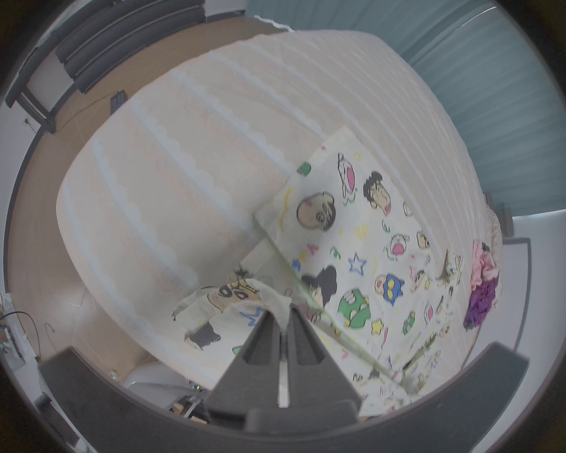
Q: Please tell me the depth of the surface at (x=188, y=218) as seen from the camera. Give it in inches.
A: The depth is 5.3 inches.
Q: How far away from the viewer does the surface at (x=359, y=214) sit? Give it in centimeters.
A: Somewhere near 17.6 centimeters.
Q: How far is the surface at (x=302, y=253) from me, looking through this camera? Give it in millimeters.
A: Somewhere near 155 millimeters.
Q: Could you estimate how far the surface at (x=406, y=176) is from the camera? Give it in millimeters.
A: About 226 millimeters.
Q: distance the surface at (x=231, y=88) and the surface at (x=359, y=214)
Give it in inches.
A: Estimated: 9.5 inches.
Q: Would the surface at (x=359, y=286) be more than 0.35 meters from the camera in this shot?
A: nope
